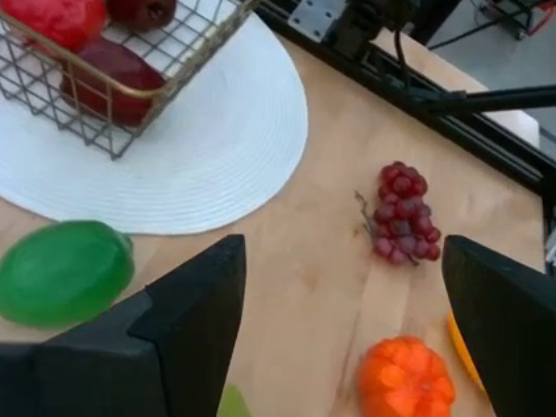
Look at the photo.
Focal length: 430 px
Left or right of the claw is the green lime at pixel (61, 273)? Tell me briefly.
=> left
